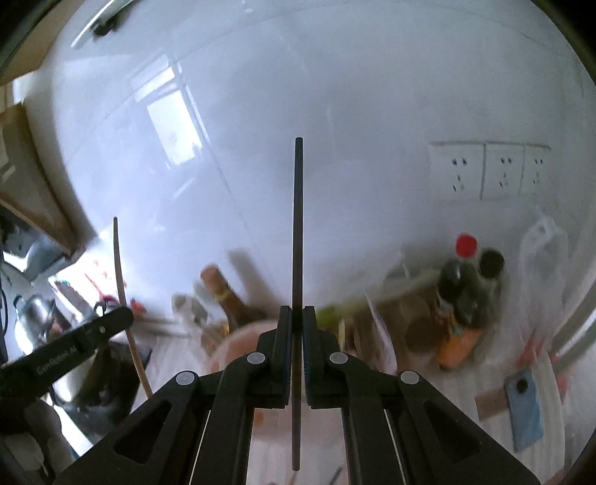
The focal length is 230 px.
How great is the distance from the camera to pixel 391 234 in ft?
0.956

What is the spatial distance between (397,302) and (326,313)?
0.123 meters

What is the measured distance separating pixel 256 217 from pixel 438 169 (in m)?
0.242

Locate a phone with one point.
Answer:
(525,407)

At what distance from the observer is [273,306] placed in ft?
1.370

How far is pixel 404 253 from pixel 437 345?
0.490ft

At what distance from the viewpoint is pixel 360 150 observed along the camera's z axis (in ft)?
0.740

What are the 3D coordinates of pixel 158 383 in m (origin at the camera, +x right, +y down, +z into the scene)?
(-0.357, 0.334, 0.439)

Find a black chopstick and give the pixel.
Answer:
(298, 224)

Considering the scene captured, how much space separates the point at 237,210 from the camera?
11.45 inches

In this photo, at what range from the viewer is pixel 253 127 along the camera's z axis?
0.718ft

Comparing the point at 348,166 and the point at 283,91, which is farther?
the point at 348,166

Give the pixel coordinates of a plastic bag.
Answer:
(540,269)

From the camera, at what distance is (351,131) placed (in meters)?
0.213

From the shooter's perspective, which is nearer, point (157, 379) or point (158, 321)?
point (157, 379)

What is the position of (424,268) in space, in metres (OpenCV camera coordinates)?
(0.203, 0.025, 0.329)

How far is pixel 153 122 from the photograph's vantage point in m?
0.210

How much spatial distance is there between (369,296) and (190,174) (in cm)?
32.4

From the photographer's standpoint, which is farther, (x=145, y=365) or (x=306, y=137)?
(x=145, y=365)

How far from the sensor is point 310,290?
0.375 m
